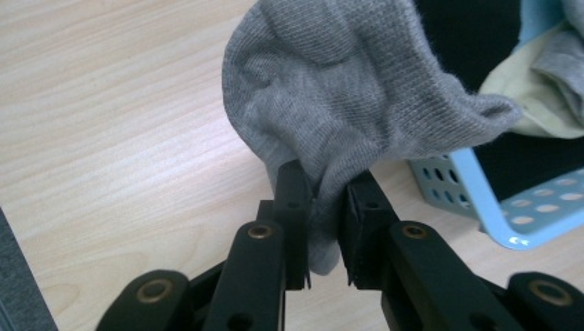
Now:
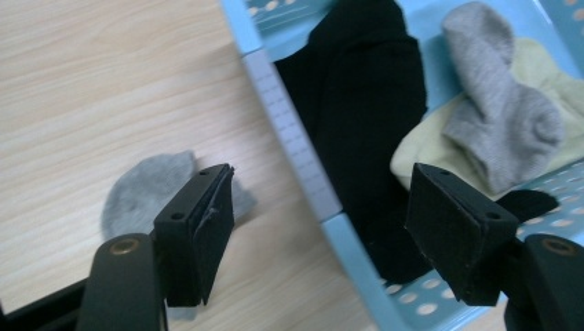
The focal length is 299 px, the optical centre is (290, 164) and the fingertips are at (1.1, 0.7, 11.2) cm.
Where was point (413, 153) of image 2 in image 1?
[500, 88]
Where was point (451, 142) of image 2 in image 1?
[540, 77]
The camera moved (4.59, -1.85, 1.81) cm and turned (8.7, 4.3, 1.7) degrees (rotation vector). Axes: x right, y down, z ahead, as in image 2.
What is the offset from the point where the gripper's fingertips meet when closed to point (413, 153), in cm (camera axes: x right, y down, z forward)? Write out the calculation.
Same point in image 1: (500, 88)
Lens distortion: small
With the camera's turn undone = (500, 88) rotated by (-8.7, -4.3, -1.7) degrees = (462, 132)
Parallax in x = 462 − 413 = 49 px
Pixels from centre = 462 − 290 = 172 px
Depth = (focal length × move right − pixels from centre × move ahead) ÷ parallax = (299 × 4.59 − 172 × 1.81) ÷ 49 = (1372.41 − 311.32) ÷ 49 = 1061.09 ÷ 49 = 21.7 cm
Right of the camera = (x − centre x) × depth ÷ focal length = (413 − 290) × 21.7 ÷ 299 = 8.9 cm
Down from the camera = (y − centre y) × depth ÷ focal length = (153 − 164) × 21.7 ÷ 299 = -0.8 cm
Offset = (right, down, depth) − fingertips = (8.9, -0.8, 21.7) − (1.1, 0.7, 11.2) = (7.8, -1.5, 10.5) cm
Between the fingers? no
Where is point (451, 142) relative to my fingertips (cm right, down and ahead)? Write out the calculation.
Same point in image 1: (540, 77)
Lens distortion: small
With the camera's turn undone = (540, 77) rotated by (-8.7, -4.3, -1.7) degrees = (495, 122)
Parallax in x = 495 − 451 = 44 px
Pixels from centre = 495 − 290 = 205 px
Depth = (focal length × move right − pixels from centre × move ahead) ÷ parallax = (299 × 4.59 − 205 × 1.81) ÷ 44 = (1372.41 − 371.05) ÷ 44 = 1001.36 ÷ 44 = 22.8 cm
Right of the camera = (x − centre x) × depth ÷ focal length = (451 − 290) × 22.8 ÷ 299 = 12.3 cm
Down from the camera = (y − centre y) × depth ÷ focal length = (142 − 164) × 22.8 ÷ 299 = -1.7 cm
Offset = (right, down, depth) − fingertips = (12.3, -1.7, 22.8) − (1.1, 0.7, 11.2) = (11.2, -2.4, 11.6) cm
Between the fingers? no
